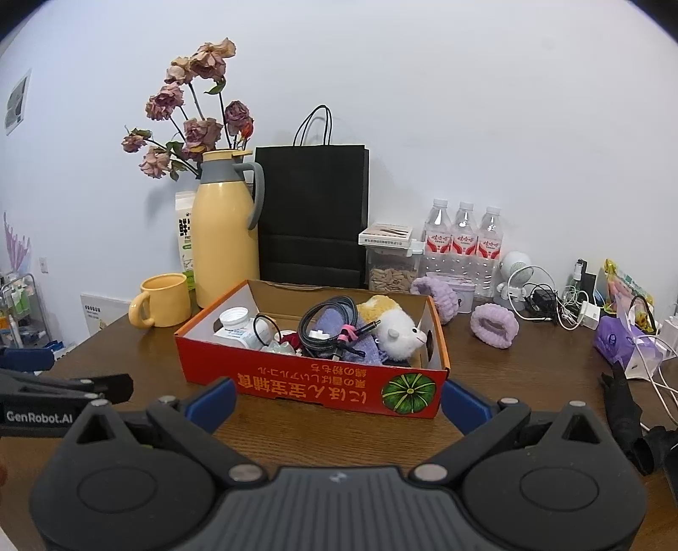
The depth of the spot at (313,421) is 32.9 cm.
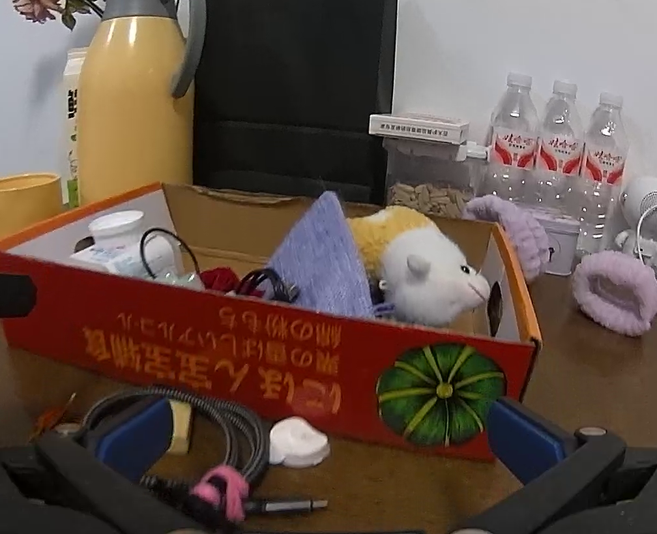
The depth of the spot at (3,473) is 6.3 cm.
